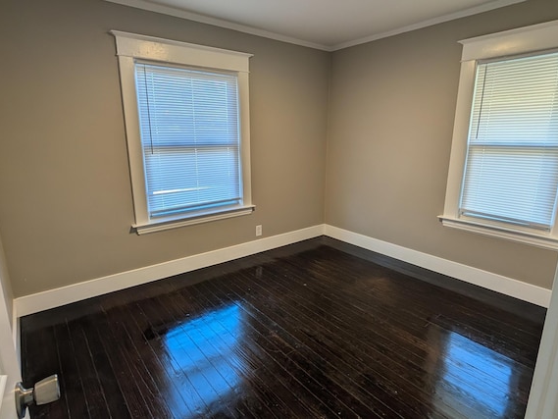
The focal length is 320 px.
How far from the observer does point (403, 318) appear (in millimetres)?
2550

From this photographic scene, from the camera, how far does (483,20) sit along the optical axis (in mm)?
2736

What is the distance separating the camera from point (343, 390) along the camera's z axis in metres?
1.83

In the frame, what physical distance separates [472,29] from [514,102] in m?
0.75

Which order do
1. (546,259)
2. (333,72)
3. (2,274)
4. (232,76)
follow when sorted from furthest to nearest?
(333,72) → (232,76) → (546,259) → (2,274)

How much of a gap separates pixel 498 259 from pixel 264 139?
2635 mm

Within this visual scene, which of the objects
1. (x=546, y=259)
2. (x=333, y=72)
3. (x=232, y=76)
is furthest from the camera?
(x=333, y=72)

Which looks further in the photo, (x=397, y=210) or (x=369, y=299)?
(x=397, y=210)

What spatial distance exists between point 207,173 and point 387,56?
2313 mm

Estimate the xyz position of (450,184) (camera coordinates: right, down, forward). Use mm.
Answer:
(1700, -243, 3168)

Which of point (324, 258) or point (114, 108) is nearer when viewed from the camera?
point (114, 108)

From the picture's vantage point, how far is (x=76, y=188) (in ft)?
8.59

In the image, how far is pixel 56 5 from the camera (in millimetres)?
2322

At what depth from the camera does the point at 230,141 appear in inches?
135

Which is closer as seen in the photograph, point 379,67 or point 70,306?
point 70,306

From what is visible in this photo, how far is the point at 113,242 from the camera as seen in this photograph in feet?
9.45

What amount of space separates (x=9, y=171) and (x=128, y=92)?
107 centimetres

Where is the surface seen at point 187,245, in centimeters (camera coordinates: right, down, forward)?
(-96, 38, 335)

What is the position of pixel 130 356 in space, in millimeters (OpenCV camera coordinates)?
(-968, 962, 2091)

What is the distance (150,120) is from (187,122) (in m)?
0.36

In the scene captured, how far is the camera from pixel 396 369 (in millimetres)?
1992

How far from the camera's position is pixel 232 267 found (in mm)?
3509

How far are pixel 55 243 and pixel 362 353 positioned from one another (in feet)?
8.25
